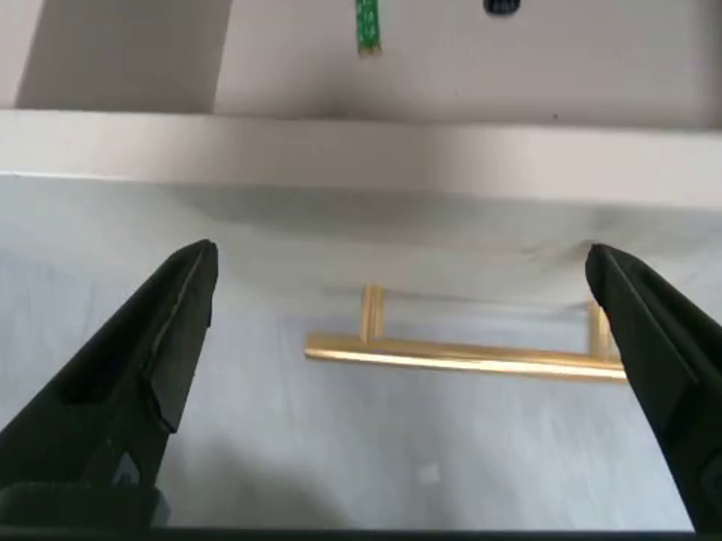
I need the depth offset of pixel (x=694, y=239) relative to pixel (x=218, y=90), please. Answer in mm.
Around -176 millimetres
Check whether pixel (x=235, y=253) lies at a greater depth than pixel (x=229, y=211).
Yes
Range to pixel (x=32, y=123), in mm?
Around 140 millimetres
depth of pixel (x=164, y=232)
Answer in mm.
Around 174 millimetres
